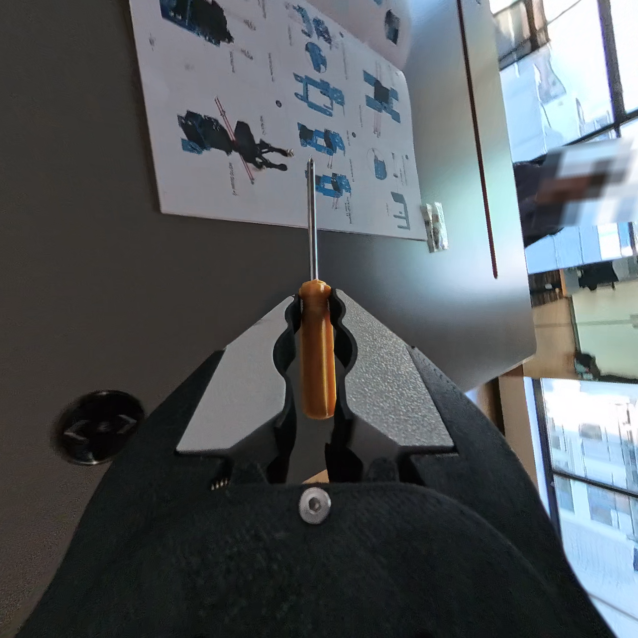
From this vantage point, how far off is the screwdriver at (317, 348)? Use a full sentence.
The camera depth at the screwdriver at (317, 348) is 130 mm.
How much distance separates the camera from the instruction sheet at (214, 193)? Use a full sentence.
The depth of the instruction sheet at (214, 193) is 176 mm.
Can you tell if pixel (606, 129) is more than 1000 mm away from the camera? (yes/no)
yes
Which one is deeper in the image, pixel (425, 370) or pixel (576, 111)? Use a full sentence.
In terms of distance to the camera, between pixel (576, 111) and pixel (425, 370) the larger belongs to pixel (576, 111).
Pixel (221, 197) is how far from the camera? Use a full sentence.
From the viewpoint of this photo, pixel (221, 197) is 178 mm away.
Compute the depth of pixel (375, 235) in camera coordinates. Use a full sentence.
The distance between the lens and pixel (375, 235) is 271 mm.
